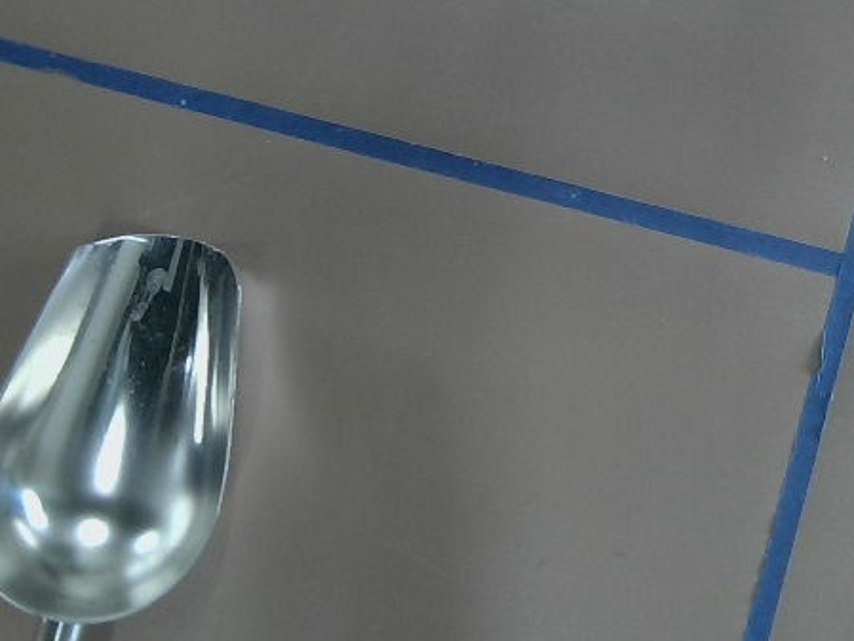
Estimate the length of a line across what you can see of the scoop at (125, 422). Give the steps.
Real span ≈ 15.1 cm
Endpoints: (28, 611), (215, 249)
Span in pixels = √((215 - 28)² + (611 - 249)²) = 407 px
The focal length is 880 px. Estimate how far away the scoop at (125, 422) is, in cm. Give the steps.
Distance from the camera = focal length × real span / span in pixels = 880 × 15.1 / 407 = 32.6 cm
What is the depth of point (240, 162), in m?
0.374
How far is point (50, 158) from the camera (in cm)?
37.6
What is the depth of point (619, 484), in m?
0.365
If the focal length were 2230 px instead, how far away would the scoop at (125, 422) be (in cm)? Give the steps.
Distance from the camera = focal length × real span / span in pixels = 2230 × 15.1 / 407 = 82.7 cm
